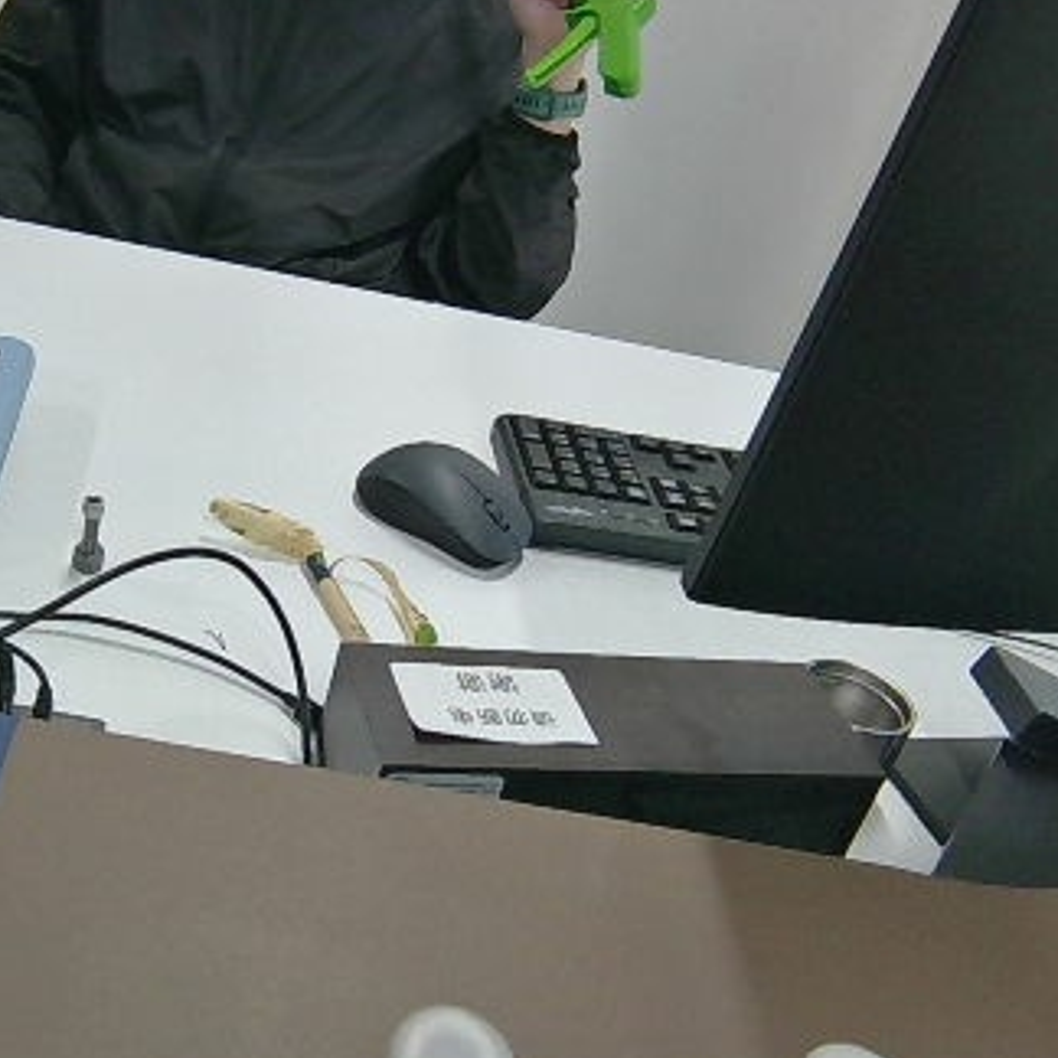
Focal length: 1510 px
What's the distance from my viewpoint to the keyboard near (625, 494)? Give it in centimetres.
Around 91.6 centimetres
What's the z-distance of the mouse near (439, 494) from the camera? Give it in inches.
Around 33.6 inches
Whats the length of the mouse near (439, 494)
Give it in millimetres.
Around 99 millimetres
